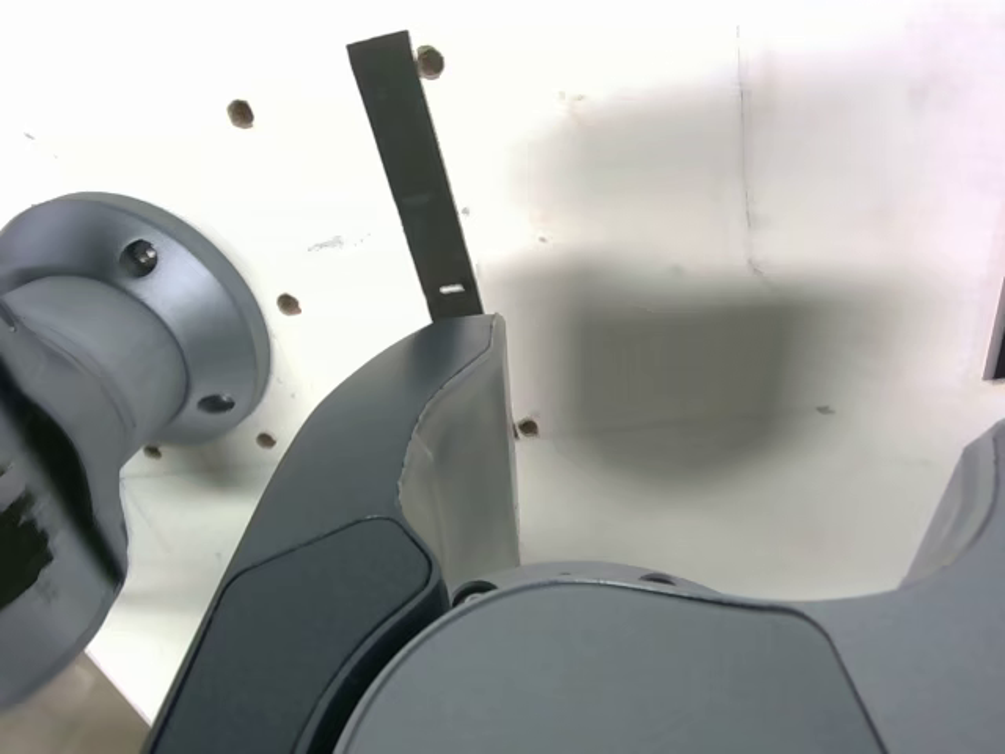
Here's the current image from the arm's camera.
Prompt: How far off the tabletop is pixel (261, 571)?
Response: ~153 millimeters.

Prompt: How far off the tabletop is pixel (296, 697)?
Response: ~167 millimeters.

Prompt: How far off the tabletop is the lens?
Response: ~198 millimeters.

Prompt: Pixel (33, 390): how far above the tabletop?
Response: ~74 millimeters.

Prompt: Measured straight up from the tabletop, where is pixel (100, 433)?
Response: ~65 millimeters.

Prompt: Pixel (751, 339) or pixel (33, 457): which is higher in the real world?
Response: Pixel (33, 457).

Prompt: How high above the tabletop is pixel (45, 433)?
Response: ~80 millimeters.

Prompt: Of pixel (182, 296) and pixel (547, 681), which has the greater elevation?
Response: Pixel (547, 681).

